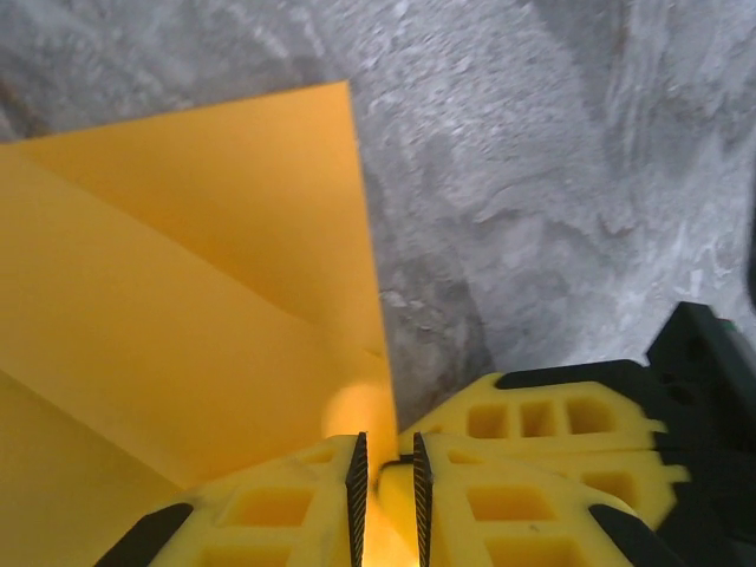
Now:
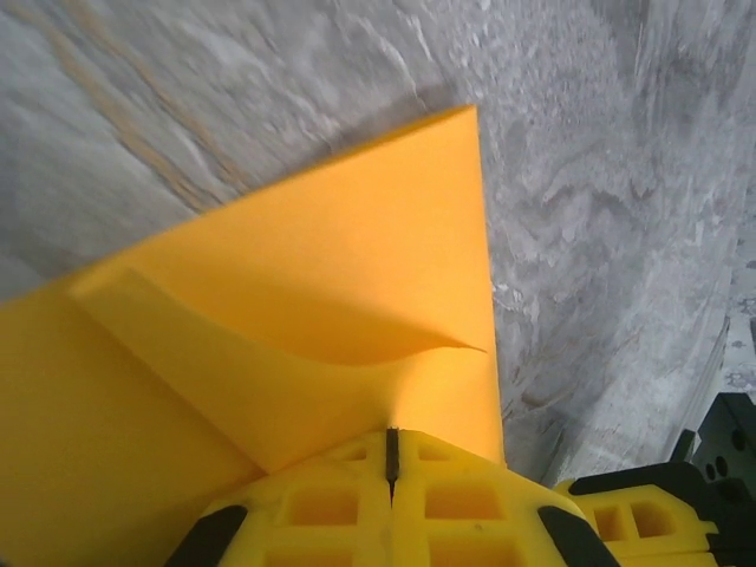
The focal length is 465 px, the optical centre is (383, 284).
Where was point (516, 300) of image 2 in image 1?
[435, 320]
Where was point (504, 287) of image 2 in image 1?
[419, 304]
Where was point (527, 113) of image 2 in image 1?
[455, 127]
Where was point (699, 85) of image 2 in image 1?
[697, 129]
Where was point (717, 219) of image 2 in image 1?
[721, 271]
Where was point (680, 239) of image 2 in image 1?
[669, 285]
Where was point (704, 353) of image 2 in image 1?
hidden
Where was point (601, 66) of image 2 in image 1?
[560, 92]
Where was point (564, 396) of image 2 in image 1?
hidden
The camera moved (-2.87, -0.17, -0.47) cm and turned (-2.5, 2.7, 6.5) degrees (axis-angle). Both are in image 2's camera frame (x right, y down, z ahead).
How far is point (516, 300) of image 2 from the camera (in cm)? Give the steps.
In image 1: (435, 320)
Lens distortion: small
Corrected for the turn = (435, 320) rotated by (2.5, -2.7, -6.5) degrees = (415, 295)
Shift in x = 415 - 516 = -101 px
Pixels from centre = 415 - 383 = 32 px
Depth = (focal length * move right - pixels from centre * move ahead) / shift = (465 * (-2.87) - 32 * (-0.47)) / (-101) = (-1334.55 - (-15.04)) / (-101) = -1319.51 / (-101) = 13.1 cm
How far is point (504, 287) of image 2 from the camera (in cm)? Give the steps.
In image 1: (419, 304)
Lens distortion: small
Corrected for the turn = (419, 304) rotated by (2.5, -2.7, -6.5) degrees = (398, 281)
Shift in x = 398 - 504 = -106 px
Pixels from centre = 398 - 383 = 15 px
Depth = (focal length * move right - pixels from centre * move ahead) / shift = (465 * (-2.87) - 15 * (-0.47)) / (-106) = (-1334.55 - (-7.05)) / (-106) = -1327.5 / (-106) = 12.5 cm
